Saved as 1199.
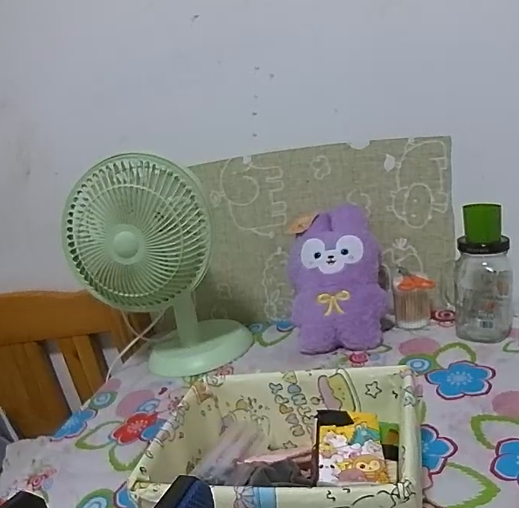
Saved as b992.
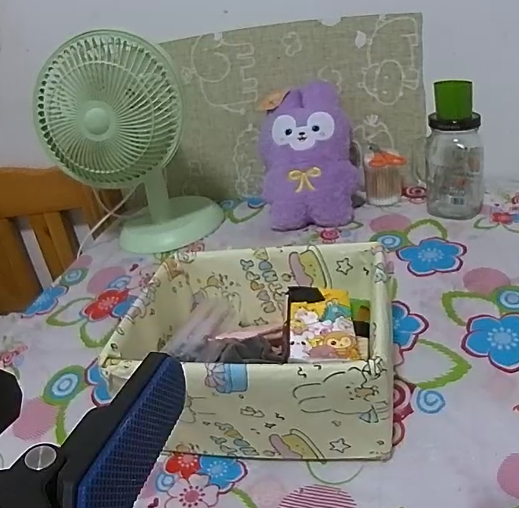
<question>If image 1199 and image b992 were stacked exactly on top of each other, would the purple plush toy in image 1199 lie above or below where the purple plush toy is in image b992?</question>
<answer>below</answer>
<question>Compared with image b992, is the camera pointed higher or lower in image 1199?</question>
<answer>higher</answer>
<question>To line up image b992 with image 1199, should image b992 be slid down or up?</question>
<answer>down</answer>
